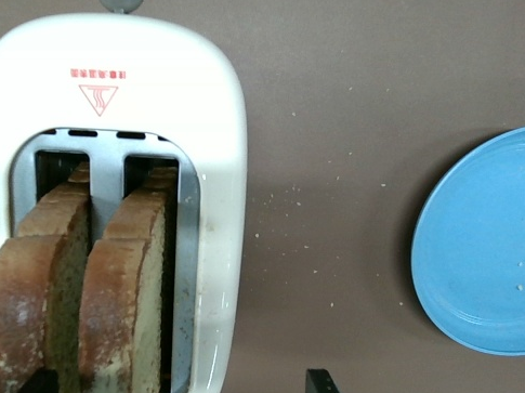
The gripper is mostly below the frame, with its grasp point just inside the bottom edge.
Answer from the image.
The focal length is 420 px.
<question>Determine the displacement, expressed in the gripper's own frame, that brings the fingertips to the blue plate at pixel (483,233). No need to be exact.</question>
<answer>25 centimetres right / 3 centimetres up / 20 centimetres forward</answer>
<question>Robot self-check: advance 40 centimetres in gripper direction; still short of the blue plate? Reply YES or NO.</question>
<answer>NO</answer>
